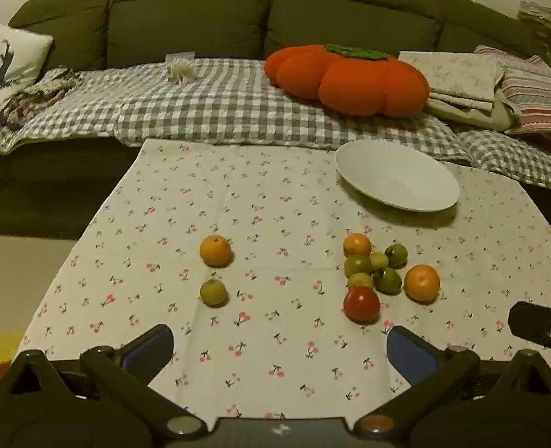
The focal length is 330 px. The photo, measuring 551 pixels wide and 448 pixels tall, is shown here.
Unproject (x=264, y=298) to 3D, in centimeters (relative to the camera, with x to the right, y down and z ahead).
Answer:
(-1.2, 7.8, 33.9)

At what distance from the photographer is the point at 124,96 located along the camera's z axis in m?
0.662

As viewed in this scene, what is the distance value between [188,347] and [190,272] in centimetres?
9.7

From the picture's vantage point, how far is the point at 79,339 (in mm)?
276

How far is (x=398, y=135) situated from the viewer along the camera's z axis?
1.993 ft

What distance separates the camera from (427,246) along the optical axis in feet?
1.358

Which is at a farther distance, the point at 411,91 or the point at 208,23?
the point at 208,23

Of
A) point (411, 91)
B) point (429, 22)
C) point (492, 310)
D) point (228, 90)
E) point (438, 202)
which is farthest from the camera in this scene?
point (429, 22)

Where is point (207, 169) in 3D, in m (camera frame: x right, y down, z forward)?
(-0.113, -0.091, 0.530)

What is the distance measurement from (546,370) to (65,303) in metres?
0.403

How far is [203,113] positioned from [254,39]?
557mm

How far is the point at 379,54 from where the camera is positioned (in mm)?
636

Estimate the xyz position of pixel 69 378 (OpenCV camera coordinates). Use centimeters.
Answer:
(-6.5, 4.6, 7.9)

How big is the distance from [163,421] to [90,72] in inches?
48.02

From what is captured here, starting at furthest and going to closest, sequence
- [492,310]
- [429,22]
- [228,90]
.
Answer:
[429,22] → [228,90] → [492,310]

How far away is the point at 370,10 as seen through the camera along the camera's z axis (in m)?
0.889

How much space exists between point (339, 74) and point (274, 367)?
0.512 metres

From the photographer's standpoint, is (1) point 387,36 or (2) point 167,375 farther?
(1) point 387,36

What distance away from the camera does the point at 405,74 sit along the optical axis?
58.7cm

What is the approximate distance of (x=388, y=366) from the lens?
27.5 cm

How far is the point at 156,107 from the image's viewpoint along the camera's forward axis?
1.949 feet

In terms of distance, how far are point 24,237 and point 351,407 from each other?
102.6cm

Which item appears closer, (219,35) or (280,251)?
(280,251)
